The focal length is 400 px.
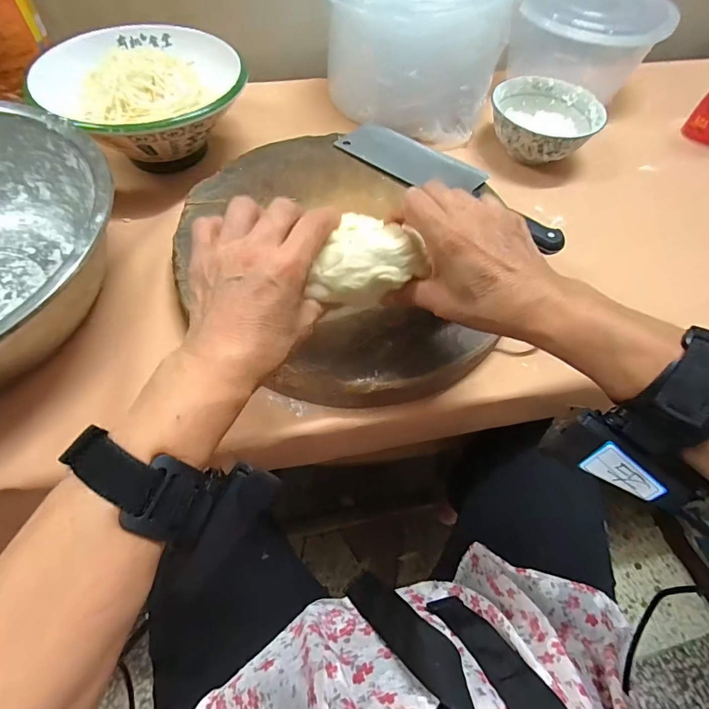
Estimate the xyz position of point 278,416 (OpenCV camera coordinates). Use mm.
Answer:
(-68, 56, 361)

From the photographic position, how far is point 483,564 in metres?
0.388

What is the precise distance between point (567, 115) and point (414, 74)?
234mm

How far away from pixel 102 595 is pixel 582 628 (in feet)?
1.329

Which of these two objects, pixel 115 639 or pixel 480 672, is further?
pixel 480 672

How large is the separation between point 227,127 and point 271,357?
0.489 m

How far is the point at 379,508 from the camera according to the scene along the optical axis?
98.6 cm

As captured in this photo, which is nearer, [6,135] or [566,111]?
[6,135]

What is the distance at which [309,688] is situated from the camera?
0.868 ft

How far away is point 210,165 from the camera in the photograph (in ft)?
1.831

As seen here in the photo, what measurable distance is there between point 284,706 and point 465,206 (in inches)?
14.13

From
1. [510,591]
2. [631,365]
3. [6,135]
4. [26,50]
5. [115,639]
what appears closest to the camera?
[115,639]

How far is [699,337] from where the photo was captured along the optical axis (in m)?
0.212

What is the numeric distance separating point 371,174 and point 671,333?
0.361m

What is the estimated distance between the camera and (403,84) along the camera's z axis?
53.1 cm

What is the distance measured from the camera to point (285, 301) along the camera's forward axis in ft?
0.762

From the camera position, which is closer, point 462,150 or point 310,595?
point 310,595

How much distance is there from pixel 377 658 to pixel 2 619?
0.768 feet

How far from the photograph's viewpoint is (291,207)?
0.831 feet

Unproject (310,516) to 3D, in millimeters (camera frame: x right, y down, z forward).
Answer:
(-107, 394, 980)

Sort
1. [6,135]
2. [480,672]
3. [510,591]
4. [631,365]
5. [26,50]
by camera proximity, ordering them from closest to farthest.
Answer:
[631,365] → [480,672] → [510,591] → [6,135] → [26,50]

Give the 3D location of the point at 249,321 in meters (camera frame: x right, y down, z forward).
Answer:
(-0.059, -0.019, 0.227)

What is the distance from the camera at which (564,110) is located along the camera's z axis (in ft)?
1.907
